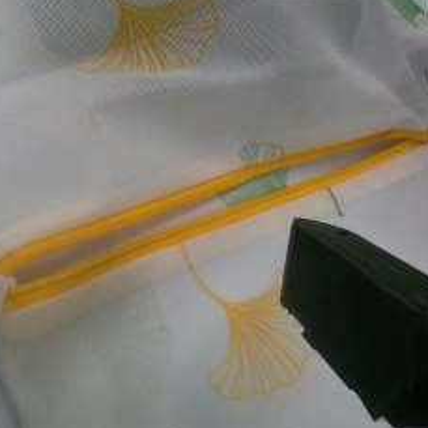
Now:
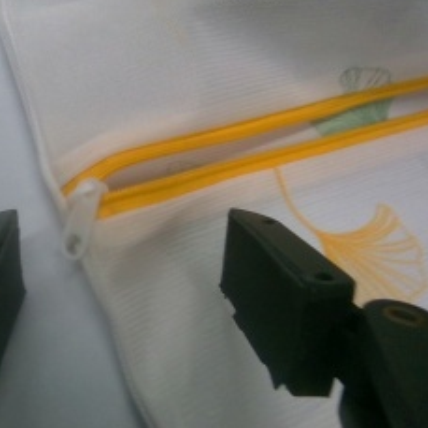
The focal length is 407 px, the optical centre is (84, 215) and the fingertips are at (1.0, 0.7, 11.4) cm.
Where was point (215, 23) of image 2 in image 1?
[122, 112]
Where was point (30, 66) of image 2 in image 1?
out of view
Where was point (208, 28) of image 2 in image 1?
[115, 117]
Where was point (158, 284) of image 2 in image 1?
[70, 371]
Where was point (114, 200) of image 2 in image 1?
[21, 294]
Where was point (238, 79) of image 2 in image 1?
[148, 158]
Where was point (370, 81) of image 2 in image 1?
[267, 154]
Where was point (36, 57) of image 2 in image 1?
out of view
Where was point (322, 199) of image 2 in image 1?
[226, 269]
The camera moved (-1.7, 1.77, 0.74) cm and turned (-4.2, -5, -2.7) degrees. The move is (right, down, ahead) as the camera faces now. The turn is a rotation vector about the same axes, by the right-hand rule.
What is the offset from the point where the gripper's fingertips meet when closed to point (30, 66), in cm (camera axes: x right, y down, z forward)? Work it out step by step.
Same point in image 1: out of view, so can't triangulate
Depth ≈ 14.2 cm
Right of the camera = (x - centre x) × depth / focal length = (30 - 84) × 14.2 / 407 = -1.9 cm
Down from the camera = (y - centre y) × depth / focal length = (66 - 215) × 14.2 / 407 = -5.2 cm
From the fingertips = (right, down, depth) - fingertips = (-1.9, -5.2, 14.2) - (1.0, 0.7, 11.4) = (-2.9, -5.9, 2.8) cm
Would the fingertips close on that exact spot? no
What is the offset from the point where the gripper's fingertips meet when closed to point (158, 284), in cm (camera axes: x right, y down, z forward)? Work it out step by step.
Same point in image 1: (70, 371)
Lens distortion: small
Without the rotation = (70, 371) rotated by (4.2, 5, 2.7) degrees = (99, 338)
Shift in x = 99 - 158 = -59 px
Pixels from centre = 99 - 84 = 15 px
Depth = (focal length × move right - pixels from centre × move ahead) / shift = (407 × (-1.7) - 15 × 0.74) / (-59) = (-691.9 - 11.1) / (-59) = -703 / (-59) = 11.9 cm
Right of the camera = (x - centre x) × depth / focal length = (158 - 84) × 11.9 / 407 = 2.2 cm
Down from the camera = (y - centre y) × depth / focal length = (284 - 215) × 11.9 / 407 = 2.0 cm
From the fingertips = (right, down, depth) - fingertips = (2.2, 2.0, 11.9) - (1.0, 0.7, 11.4) = (1.2, 1.3, 0.5) cm
Would the fingertips close on that exact spot? maybe
